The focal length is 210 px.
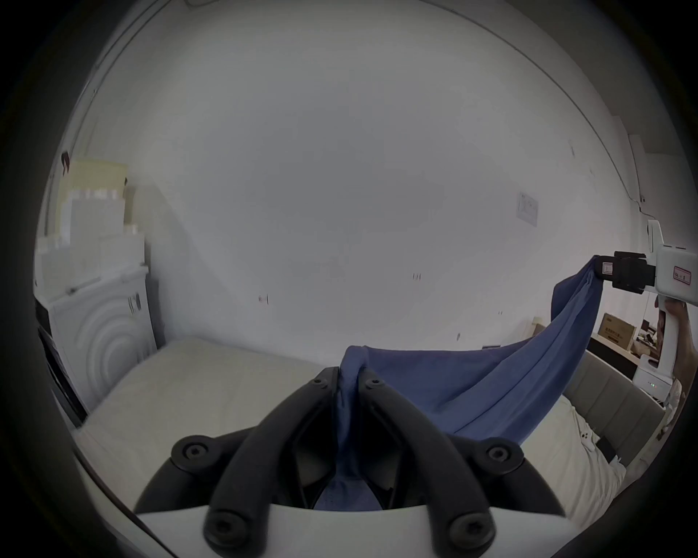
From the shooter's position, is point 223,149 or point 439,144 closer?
point 223,149

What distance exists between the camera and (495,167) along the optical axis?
0.800m

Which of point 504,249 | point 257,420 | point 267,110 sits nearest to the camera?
point 257,420

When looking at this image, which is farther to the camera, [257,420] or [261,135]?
[261,135]

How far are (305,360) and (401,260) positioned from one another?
2.085ft

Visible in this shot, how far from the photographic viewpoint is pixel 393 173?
2.551ft

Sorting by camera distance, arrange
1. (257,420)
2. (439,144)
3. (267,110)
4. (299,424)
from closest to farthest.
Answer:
(299,424), (257,420), (267,110), (439,144)

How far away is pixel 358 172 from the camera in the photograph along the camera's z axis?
766 millimetres

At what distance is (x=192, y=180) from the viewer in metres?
0.692

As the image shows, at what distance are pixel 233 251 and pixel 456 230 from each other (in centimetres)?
99.6

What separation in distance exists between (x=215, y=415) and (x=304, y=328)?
521 mm

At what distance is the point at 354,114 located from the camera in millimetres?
700

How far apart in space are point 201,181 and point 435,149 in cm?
106.1

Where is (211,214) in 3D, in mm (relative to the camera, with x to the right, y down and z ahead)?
(-599, -284, 742)

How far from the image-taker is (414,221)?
2.727 ft

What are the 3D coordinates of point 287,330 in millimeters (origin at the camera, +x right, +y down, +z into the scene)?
(-279, 229, 884)

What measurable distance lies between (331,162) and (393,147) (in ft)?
0.902

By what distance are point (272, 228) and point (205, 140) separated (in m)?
0.575

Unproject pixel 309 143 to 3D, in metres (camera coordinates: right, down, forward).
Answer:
(-0.165, -0.560, 0.718)

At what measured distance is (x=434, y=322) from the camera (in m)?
0.949

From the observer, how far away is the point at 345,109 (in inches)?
27.24

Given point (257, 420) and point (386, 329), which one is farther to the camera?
point (386, 329)

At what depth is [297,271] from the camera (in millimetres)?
833
